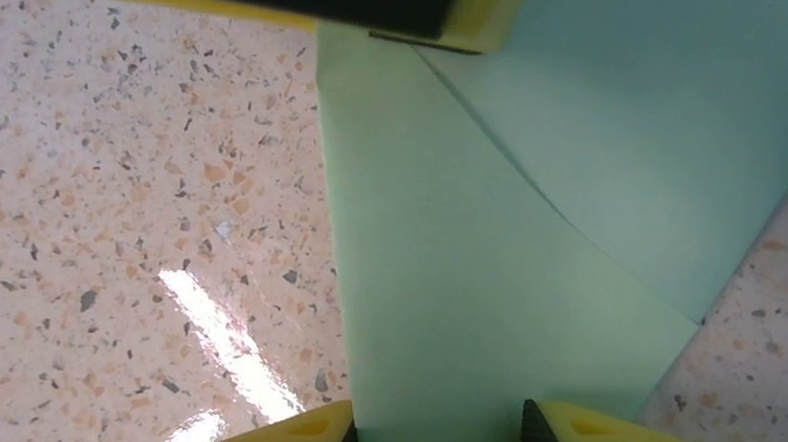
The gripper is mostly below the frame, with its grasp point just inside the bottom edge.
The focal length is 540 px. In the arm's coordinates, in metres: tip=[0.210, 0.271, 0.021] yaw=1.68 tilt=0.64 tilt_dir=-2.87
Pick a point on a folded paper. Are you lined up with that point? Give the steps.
Folded paper: at (452, 305)
Spot straight below the gripper: (456, 414)
Offset right in the picture: about 0.000 m
Offset up in the picture: about 0.021 m
Picture right, in the arm's axes = (cos(yaw), sin(yaw)) = (cos(1.68), sin(1.68)) = (-0.109, 0.994)
Picture up, in the arm's axes = (-sin(yaw), cos(yaw)) = (-0.994, -0.109)
Move = offset right * picture right + offset up * picture up = 0.000 * (-0.109, 0.994) + 0.021 * (-0.994, -0.109) = (-0.021, -0.002) m
Target = tip + move = (0.210, 0.271) + (-0.021, -0.002) = (0.189, 0.269) m
Length of the move = sqrt((-0.021)^2 + (-0.002)^2) = 0.021 m
Lined up (within 0.02 m)? 0.021 >= 0.02, so no
